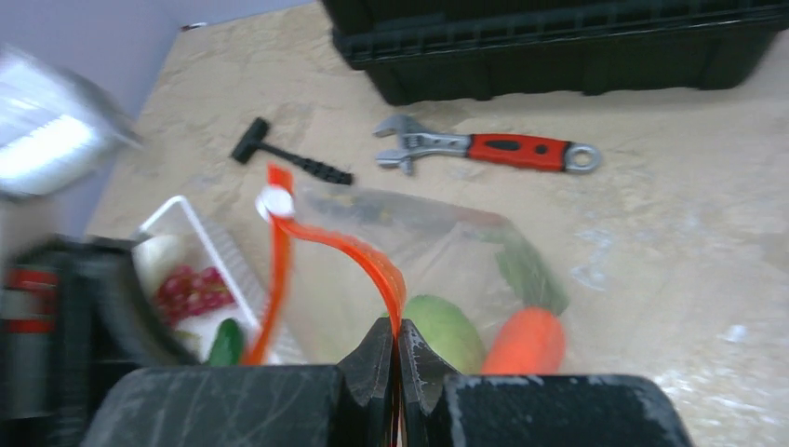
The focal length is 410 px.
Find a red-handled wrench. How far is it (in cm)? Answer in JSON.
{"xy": [521, 151], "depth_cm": 42.1}
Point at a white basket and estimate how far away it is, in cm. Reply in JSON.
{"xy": [176, 219], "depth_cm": 48.4}
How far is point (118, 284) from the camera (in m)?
0.147
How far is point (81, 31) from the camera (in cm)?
66.7
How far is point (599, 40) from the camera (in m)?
0.336
